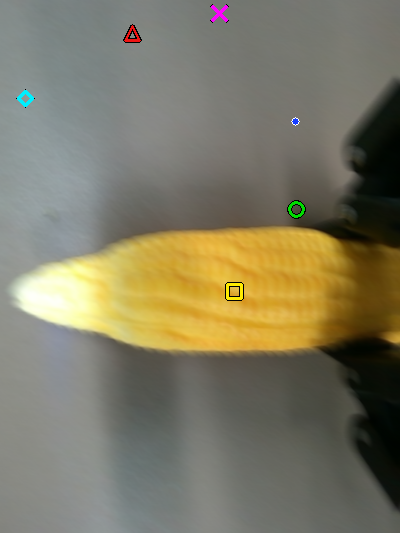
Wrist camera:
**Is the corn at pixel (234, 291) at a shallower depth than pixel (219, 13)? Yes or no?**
Yes

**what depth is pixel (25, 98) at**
Its depth is about 12.1 centimetres.

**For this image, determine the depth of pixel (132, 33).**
Pixel (132, 33) sits about 13.3 centimetres away.

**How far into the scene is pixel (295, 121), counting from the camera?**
It's about 15.4 centimetres away.

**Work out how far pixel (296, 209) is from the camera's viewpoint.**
The camera is 15.4 centimetres from pixel (296, 209).

